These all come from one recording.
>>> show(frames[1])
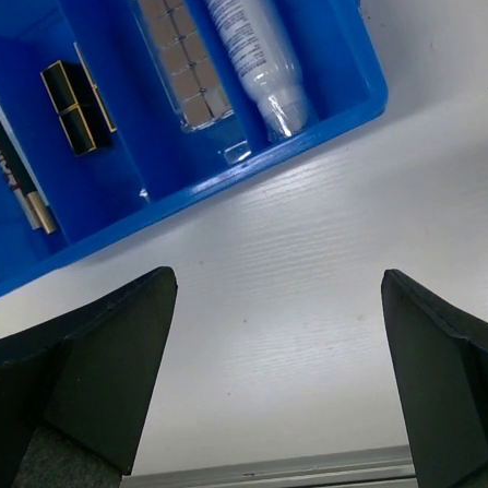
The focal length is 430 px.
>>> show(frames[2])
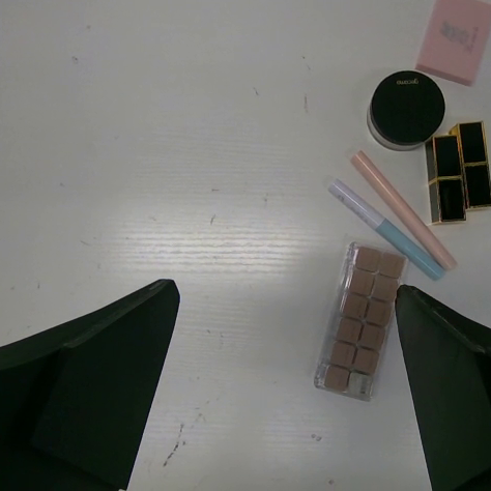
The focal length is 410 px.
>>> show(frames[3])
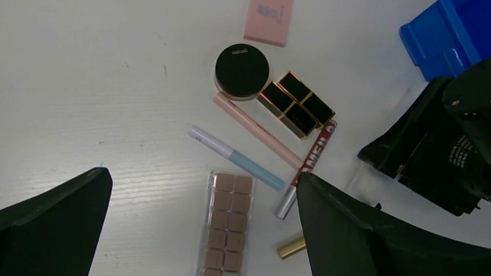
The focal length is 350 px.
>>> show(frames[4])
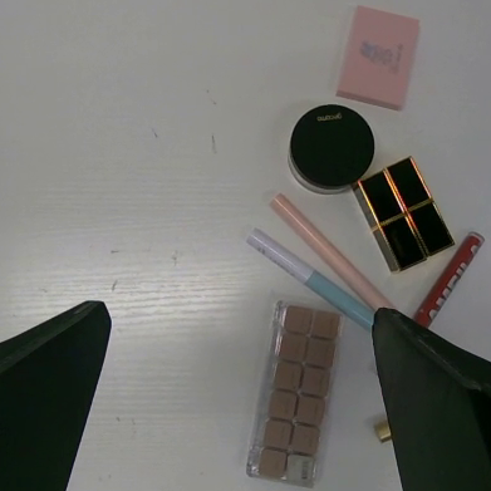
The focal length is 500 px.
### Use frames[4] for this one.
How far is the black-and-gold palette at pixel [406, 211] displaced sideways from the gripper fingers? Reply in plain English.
Compared with the fingertips, the black-and-gold palette at pixel [406, 211] sits off to the side by 114 millimetres to the right.

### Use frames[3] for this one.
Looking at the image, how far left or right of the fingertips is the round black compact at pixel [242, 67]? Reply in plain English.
The off-center distance of the round black compact at pixel [242, 67] from the gripper centerline is 35 millimetres to the right.

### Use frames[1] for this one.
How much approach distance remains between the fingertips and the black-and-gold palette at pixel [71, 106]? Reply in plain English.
The axial distance from the jaws to the black-and-gold palette at pixel [71, 106] is 207 millimetres.

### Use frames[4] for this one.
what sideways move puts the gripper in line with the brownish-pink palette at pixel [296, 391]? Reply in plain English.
To line the gripper up with the brownish-pink palette at pixel [296, 391], it needs to move 33 millimetres to the right.

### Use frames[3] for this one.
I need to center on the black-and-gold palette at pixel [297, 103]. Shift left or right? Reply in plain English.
The black-and-gold palette at pixel [297, 103] is positioned to the gripper's right.

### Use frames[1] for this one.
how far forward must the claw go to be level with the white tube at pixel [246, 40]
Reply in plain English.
The axial distance from the jaws to the white tube at pixel [246, 40] is 184 millimetres.

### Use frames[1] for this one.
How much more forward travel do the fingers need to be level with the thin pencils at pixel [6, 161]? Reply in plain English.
Projected onto the approach axis, the distance from the fingertips to the thin pencils at pixel [6, 161] comes to 202 millimetres.

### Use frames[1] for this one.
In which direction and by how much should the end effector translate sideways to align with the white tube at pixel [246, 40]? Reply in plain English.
Relative to the jaws, the side-to-side position of the white tube at pixel [246, 40] is 26 millimetres to the left.

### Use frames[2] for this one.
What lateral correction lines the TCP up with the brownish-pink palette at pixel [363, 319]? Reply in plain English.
The side offset from the fingertips to the brownish-pink palette at pixel [363, 319] works out to 59 millimetres to the right.

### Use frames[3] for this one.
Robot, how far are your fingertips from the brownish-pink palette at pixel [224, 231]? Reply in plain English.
The Euclidean distance from the gripper fingertips to the brownish-pink palette at pixel [224, 231] is 245 millimetres.

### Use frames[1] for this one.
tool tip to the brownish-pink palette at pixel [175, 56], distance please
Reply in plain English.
The brownish-pink palette at pixel [175, 56] sits 236 millimetres from the gripper's fingertips.

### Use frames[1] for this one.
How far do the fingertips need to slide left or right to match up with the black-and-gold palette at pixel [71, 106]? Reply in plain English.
The horizontal offset in the image from the tool tip to the black-and-gold palette at pixel [71, 106] is 173 millimetres to the left.

